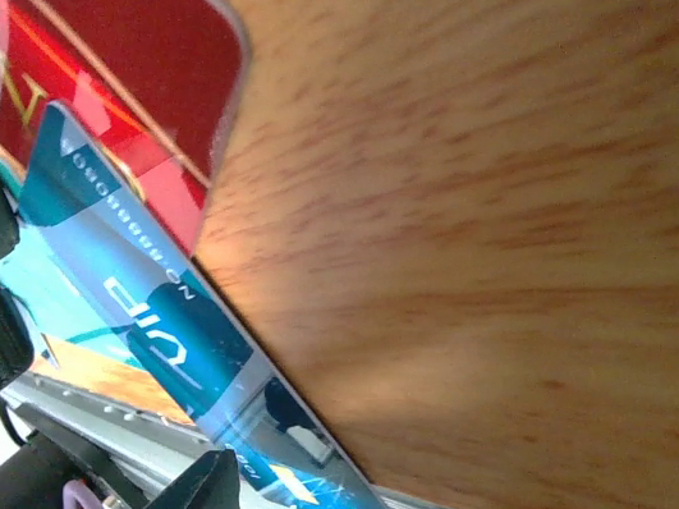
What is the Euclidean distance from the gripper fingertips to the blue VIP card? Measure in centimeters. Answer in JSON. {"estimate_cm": 5.8}
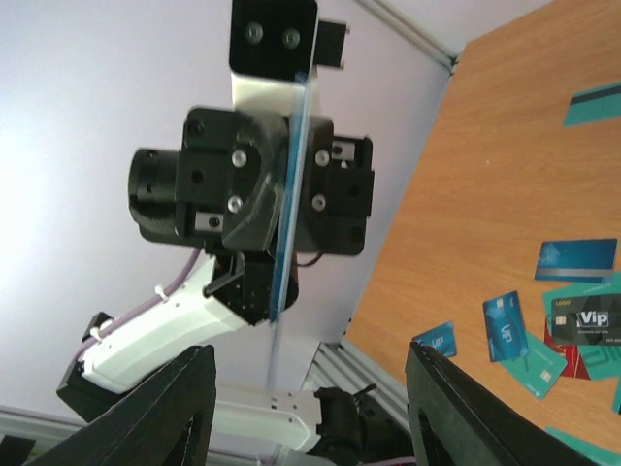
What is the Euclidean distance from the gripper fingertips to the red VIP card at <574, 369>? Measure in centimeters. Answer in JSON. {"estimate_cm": 43.0}
